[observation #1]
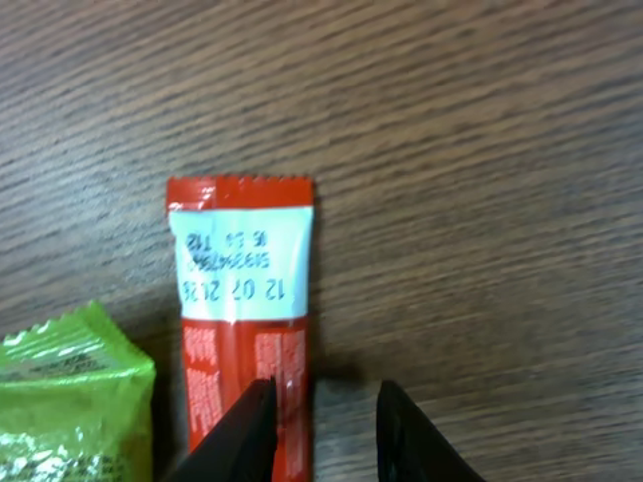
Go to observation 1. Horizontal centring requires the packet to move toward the right.
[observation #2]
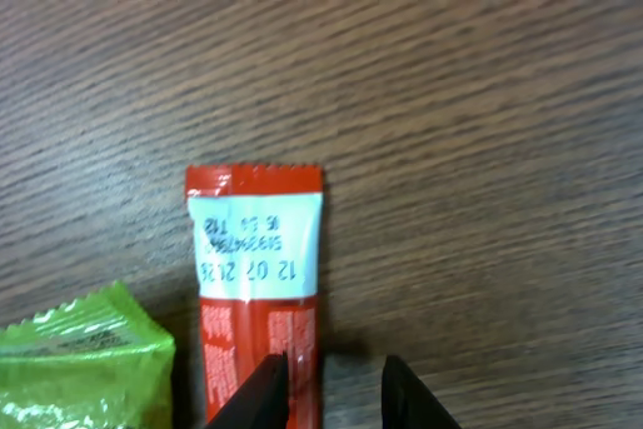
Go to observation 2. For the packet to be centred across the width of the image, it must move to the right.
